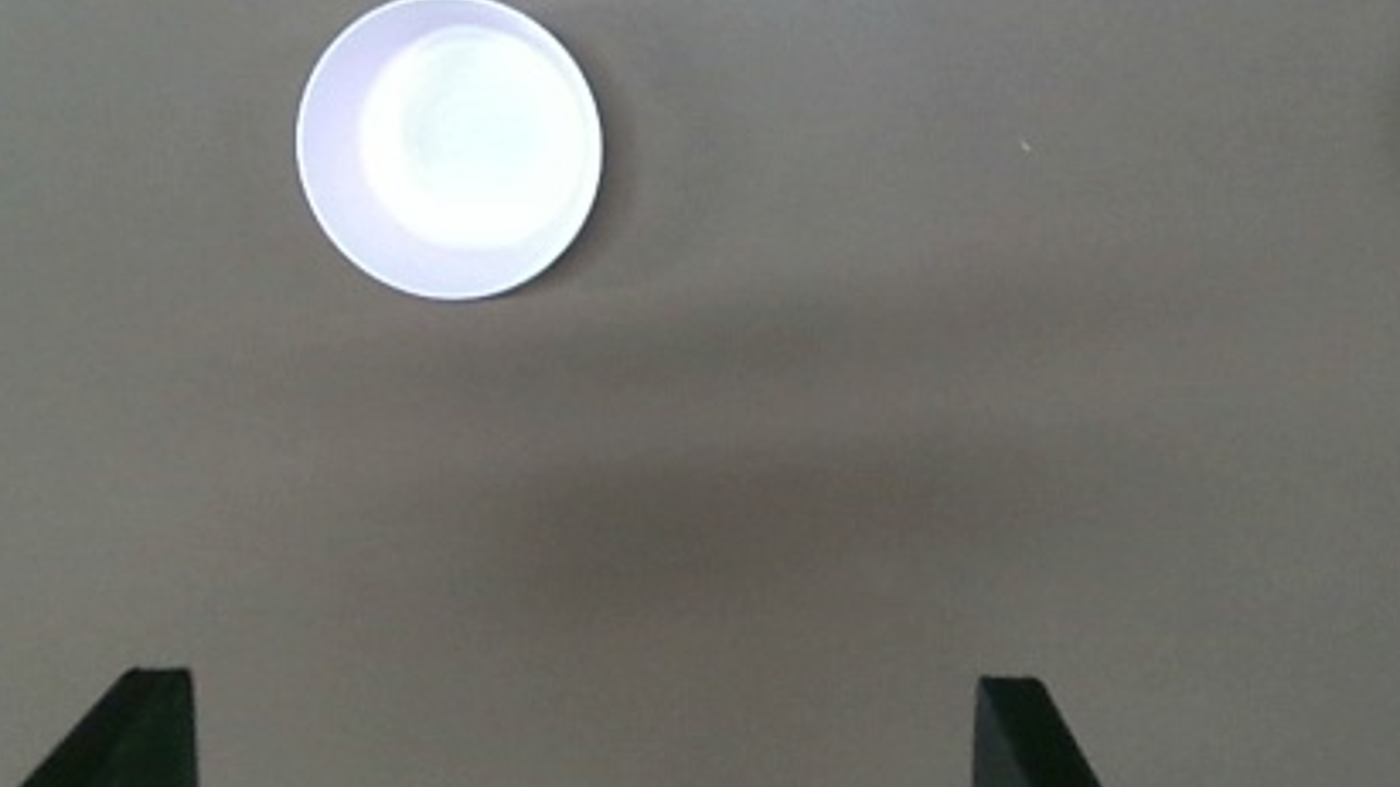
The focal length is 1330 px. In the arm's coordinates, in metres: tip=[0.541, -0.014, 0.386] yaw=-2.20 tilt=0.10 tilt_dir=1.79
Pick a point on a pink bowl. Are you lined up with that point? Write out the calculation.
Pink bowl: at (451, 141)
Spot straight below the gripper: (710, 199)
Gap right in the picture ≈ -0.108 m
Gap up in the picture ≈ 0.025 m
Picture right, in the arm's axes = (cos(yaw), sin(yaw)) = (cos(-2.20), sin(-2.20)) = (-0.589, -0.808)
Picture up, in the arm's axes = (-sin(yaw), cos(yaw)) = (0.808, -0.589)
Move = gap right × picture right + gap up × picture up = -0.108 × (-0.589, -0.808) + 0.025 × (0.808, -0.589) = (0.084, 0.073) m
Target = tip + move = (0.541, -0.014) + (0.084, 0.073) = (0.625, 0.059) m
Length of the move = √(0.084² + 0.073²) = 0.111 m
Lined up (within 0.02 m)? 0.111 ≥ 0.02, so no
